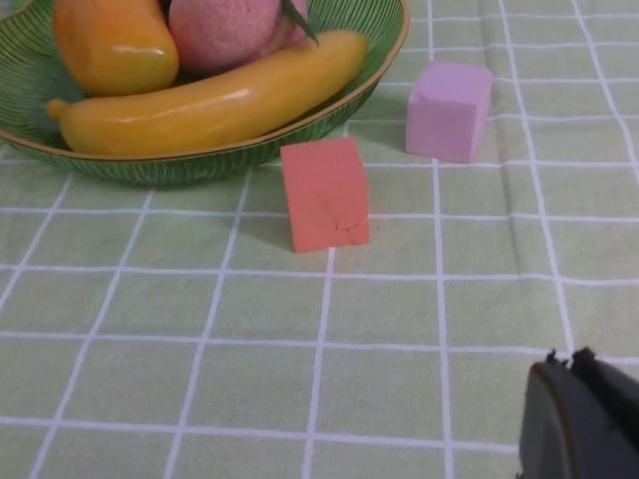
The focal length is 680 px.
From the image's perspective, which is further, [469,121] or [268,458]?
[469,121]

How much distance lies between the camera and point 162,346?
10.87 inches

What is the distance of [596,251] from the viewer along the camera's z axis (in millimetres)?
300

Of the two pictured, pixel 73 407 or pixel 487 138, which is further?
pixel 487 138

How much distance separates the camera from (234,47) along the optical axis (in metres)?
0.365

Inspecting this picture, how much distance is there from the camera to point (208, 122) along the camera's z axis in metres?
0.341

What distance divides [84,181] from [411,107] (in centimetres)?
17.6

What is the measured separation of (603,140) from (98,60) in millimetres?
266

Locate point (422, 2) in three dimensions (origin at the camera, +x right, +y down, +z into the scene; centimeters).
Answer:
(7.2, -16.7, 48.2)

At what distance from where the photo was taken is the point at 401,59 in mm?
431

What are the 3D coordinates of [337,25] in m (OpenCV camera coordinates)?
(0.012, -0.138, 0.440)

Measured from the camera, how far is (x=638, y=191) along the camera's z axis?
32.6 centimetres

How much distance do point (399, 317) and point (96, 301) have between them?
133mm

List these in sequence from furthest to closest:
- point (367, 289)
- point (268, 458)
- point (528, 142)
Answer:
1. point (528, 142)
2. point (367, 289)
3. point (268, 458)

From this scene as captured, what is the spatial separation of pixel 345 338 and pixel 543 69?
23.0 centimetres

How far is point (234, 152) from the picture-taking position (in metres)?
0.320

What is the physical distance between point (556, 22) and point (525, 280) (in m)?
0.234

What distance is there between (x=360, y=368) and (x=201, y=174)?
0.133 m

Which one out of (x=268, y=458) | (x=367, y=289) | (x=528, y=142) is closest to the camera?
(x=268, y=458)

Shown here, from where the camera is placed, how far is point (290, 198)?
11.37 inches

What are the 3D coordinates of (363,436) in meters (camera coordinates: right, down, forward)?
(0.016, 0.070, 0.242)

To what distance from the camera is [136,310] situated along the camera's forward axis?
11.47 inches

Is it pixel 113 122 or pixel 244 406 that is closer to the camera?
pixel 244 406
